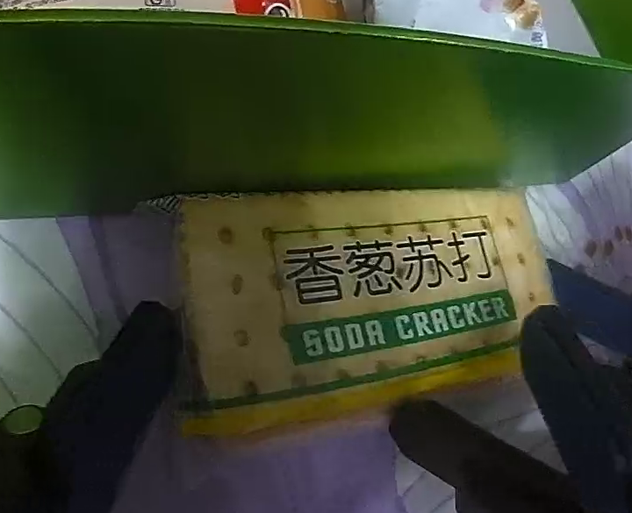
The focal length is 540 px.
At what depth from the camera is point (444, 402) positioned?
13.6 centimetres

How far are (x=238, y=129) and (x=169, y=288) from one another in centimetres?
4.6

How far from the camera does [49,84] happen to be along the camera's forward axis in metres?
0.067

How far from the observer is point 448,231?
136mm

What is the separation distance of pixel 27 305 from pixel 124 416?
0.133 ft

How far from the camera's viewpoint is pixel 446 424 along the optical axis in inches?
4.32

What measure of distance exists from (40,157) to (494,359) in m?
0.111

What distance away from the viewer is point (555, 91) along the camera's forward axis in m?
0.104

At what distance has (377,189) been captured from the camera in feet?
0.458

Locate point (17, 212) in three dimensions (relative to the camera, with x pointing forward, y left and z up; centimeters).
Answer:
(10.8, 6.7, 0.7)

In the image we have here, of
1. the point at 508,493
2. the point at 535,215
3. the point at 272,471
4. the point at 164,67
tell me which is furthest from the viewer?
the point at 535,215

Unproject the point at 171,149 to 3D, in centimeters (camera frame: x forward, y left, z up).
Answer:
(9.5, 2.7, 1.9)

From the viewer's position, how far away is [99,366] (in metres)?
0.093

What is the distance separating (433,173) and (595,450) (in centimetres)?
8.4

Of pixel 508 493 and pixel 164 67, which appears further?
pixel 508 493

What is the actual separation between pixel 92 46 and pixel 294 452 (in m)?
0.096

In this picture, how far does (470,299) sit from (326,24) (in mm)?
83

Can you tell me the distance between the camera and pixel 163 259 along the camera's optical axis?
12.4 cm

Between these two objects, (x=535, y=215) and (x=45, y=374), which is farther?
(x=535, y=215)

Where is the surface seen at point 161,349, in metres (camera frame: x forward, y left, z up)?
(0.103, 0.030, -0.019)

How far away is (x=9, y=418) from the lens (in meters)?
0.077

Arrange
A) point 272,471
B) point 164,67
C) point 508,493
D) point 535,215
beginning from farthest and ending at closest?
point 535,215 → point 272,471 → point 508,493 → point 164,67
